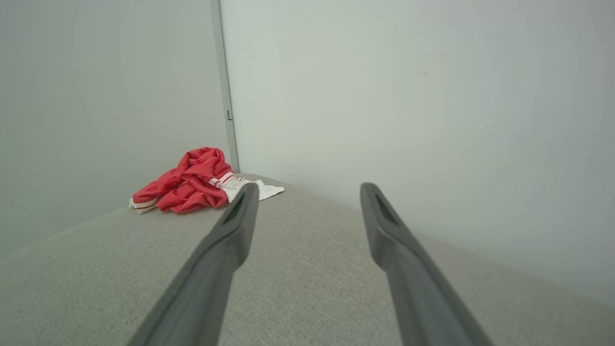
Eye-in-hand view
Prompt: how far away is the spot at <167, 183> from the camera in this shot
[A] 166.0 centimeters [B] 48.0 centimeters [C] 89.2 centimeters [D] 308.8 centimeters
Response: B

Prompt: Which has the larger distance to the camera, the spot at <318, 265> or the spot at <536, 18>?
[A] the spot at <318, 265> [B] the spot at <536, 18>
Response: B

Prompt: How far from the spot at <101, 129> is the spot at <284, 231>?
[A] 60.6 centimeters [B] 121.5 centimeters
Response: A

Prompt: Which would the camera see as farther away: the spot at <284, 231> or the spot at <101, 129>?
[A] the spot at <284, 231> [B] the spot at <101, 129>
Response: B

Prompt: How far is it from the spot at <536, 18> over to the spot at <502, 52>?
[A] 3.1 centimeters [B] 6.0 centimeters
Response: B

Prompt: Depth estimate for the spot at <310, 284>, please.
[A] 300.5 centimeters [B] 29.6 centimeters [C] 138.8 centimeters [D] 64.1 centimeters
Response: B

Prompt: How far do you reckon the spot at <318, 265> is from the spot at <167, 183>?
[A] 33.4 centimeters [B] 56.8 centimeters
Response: A

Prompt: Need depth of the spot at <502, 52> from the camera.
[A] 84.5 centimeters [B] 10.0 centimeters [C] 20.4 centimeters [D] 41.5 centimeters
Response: D

